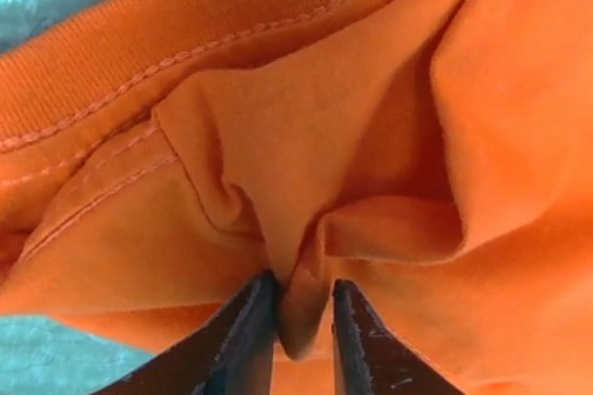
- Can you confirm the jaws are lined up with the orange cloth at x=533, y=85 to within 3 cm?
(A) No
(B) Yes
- (A) No
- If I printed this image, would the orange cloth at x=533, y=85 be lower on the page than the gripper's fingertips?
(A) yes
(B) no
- (B) no
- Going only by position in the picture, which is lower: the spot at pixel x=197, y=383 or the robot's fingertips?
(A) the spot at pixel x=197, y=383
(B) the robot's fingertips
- (A) the spot at pixel x=197, y=383
